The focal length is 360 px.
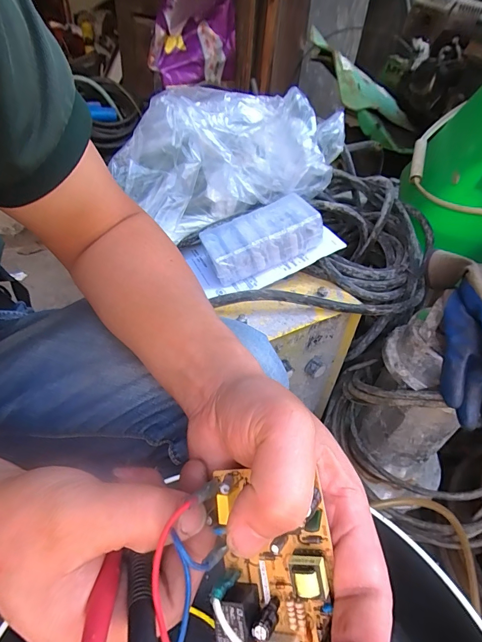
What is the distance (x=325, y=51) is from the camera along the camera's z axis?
1027 mm

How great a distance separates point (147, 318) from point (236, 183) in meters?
0.30

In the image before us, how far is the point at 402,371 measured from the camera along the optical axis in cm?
44.5

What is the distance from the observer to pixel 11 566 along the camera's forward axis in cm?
14.5

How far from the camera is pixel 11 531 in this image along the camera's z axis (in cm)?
15.0

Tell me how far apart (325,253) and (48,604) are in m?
0.46

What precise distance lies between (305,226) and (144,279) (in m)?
0.27

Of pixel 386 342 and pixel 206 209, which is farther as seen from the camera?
pixel 206 209

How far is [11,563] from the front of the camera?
5.74 inches

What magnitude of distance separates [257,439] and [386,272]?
435 millimetres

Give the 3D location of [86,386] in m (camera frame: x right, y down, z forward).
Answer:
(-0.130, 0.056, 0.302)

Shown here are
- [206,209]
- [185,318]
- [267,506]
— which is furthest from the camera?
[206,209]

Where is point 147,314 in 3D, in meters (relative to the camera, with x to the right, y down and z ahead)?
(-0.067, -0.005, 0.256)

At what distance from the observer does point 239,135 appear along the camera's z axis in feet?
1.64

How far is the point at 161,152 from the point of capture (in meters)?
0.48

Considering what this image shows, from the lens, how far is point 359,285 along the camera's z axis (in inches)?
20.04

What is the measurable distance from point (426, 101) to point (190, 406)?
3.130 feet

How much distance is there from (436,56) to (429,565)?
38.29 inches

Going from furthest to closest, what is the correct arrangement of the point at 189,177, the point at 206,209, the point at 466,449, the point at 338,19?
the point at 338,19
the point at 466,449
the point at 206,209
the point at 189,177

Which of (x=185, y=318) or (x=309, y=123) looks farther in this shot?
(x=309, y=123)

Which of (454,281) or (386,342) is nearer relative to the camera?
(454,281)

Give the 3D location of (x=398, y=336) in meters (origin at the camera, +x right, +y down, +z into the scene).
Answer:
(0.217, 0.022, 0.494)

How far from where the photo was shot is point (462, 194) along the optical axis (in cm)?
51.3
